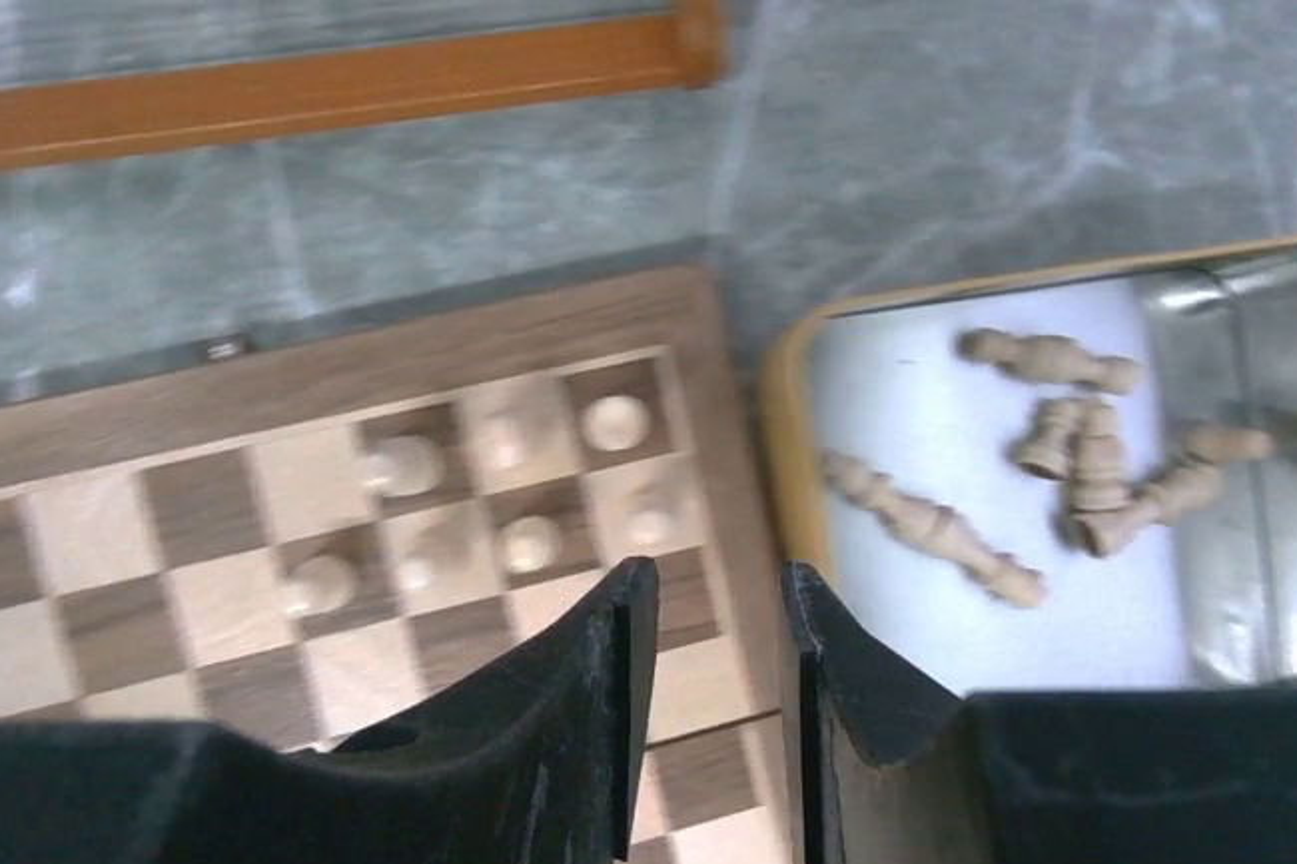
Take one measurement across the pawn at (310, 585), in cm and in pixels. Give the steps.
Actual size ≈ 2.0 cm
Edge pixels: (286, 585), (356, 585)
Size in pixels = 356 − 286 = 70 px
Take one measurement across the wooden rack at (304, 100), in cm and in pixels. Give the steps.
Actual size ≈ 2.2 cm
Edge pixels: (299, 56), (309, 131)
Size in pixels = √((309 − 299)² + (131 − 56)²) = 76 px
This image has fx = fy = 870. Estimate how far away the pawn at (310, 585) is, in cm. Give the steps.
Depth = focal length × actual size / size in pixels = 870 × 2.0 / 70 = 24.9 cm
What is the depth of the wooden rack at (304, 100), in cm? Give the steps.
Depth = focal length × actual size / size in pixels = 870 × 2.2 / 76 = 25.2 cm
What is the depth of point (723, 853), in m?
0.278
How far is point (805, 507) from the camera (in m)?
0.249
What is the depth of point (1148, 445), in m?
0.318
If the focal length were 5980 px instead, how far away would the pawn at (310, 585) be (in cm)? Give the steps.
Depth = focal length × actual size / size in pixels = 5980 × 2.0 / 70 = 170.9 cm
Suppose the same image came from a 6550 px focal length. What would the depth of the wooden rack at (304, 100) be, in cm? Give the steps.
Depth = focal length × actual size / size in pixels = 6550 × 2.2 / 76 = 189.6 cm
